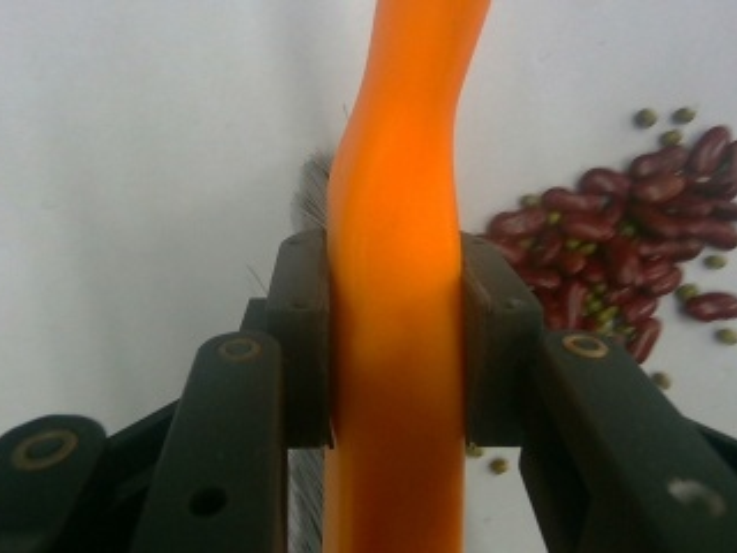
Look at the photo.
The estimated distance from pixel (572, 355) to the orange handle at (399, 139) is 0.038 m.
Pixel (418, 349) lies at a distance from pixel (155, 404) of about 0.102 m.
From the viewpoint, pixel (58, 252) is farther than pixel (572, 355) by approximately 0.073 m.
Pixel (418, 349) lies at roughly 0.077 m from the camera.
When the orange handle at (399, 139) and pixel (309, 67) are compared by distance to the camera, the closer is the orange handle at (399, 139).
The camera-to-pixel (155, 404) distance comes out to 0.145 m.
